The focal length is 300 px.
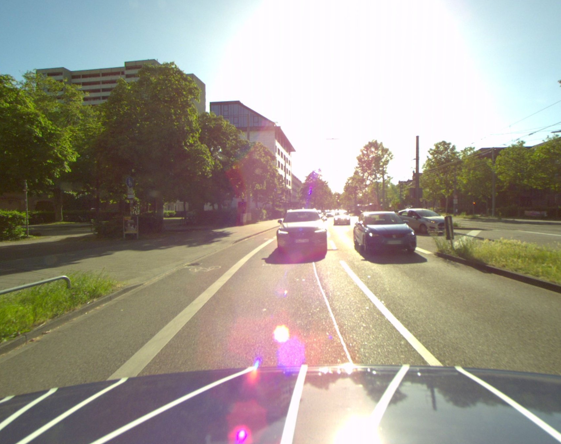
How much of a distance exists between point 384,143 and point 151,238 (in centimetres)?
3565

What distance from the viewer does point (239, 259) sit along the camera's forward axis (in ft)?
36.8

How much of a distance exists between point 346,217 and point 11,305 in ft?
91.5

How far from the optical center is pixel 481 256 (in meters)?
7.54

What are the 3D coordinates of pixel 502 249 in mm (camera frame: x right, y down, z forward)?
(5984, 731, 7588)

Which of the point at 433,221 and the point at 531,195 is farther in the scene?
the point at 531,195

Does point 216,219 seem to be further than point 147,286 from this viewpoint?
Yes

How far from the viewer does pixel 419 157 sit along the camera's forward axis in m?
23.9

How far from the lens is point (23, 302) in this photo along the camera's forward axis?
17.9ft

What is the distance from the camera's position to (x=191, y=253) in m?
12.8

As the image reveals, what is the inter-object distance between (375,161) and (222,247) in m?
32.6

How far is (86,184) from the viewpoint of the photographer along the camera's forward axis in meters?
28.3

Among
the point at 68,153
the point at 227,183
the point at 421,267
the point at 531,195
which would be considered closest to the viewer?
the point at 421,267

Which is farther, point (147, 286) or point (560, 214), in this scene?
point (560, 214)

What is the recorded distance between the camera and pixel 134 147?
16.4 metres

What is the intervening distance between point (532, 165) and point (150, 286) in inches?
2023

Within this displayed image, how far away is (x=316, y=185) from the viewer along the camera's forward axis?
69006 millimetres

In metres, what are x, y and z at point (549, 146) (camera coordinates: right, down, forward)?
(32.91, -9.13, 33.68)

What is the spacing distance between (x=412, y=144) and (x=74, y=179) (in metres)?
29.5

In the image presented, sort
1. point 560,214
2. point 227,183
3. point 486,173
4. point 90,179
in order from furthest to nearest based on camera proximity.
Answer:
1. point 486,173
2. point 560,214
3. point 90,179
4. point 227,183

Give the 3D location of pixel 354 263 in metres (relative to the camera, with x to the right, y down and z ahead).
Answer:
(2.27, 1.25, 8.93)

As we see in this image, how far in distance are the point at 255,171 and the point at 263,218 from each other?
568 inches

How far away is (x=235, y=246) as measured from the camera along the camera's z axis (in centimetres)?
1553
